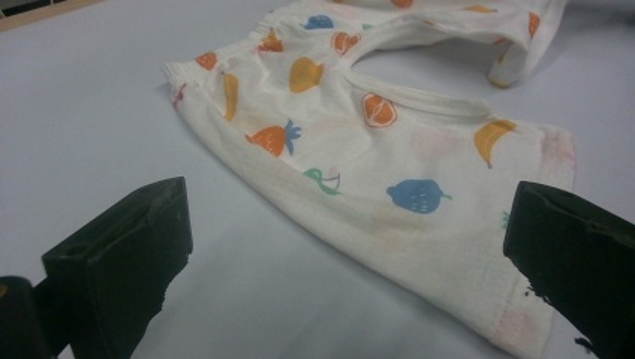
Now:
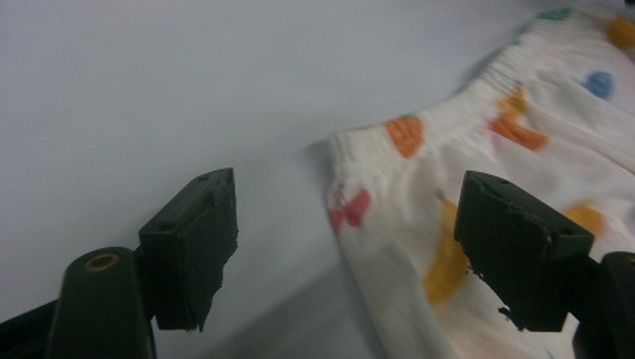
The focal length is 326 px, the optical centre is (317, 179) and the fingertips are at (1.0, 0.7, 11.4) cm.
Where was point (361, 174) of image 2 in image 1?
[184, 80]
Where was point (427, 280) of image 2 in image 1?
[226, 113]
